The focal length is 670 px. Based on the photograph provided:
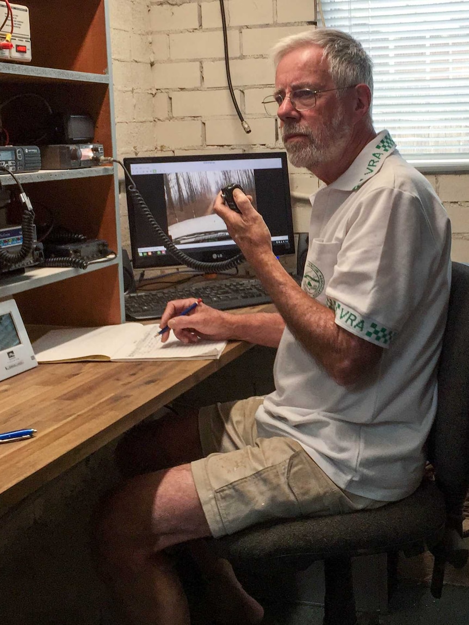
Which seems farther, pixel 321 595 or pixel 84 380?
pixel 321 595

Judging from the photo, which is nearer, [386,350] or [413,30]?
[386,350]

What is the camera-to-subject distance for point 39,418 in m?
1.19

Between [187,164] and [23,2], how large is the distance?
73 cm

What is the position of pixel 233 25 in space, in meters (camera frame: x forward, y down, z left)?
(2.42, -1.03, 0.00)

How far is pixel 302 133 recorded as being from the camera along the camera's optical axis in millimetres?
1492

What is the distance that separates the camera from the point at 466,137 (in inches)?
90.6

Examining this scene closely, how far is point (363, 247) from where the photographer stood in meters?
1.21

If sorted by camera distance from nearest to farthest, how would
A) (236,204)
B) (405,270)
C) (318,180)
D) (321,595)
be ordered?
(405,270) → (236,204) → (321,595) → (318,180)

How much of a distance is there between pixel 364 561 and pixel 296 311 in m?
0.58

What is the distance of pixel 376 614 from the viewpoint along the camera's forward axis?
1.47m

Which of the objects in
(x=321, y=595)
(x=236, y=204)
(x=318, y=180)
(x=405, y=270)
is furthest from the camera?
(x=318, y=180)

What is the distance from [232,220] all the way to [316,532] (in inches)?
26.0

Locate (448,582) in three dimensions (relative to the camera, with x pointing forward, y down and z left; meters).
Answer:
(2.04, 0.81, -0.64)

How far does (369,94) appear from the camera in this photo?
1475mm

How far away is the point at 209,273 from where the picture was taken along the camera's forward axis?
236cm

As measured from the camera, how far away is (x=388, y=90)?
2355mm

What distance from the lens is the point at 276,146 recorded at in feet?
8.07

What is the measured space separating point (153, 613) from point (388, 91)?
1.84m

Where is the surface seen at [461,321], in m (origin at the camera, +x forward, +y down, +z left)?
(1.26, 0.02, -0.42)

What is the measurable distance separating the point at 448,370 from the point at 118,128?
1.55 meters

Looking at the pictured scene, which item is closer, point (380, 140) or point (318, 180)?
point (380, 140)

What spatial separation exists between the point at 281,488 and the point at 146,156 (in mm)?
1321
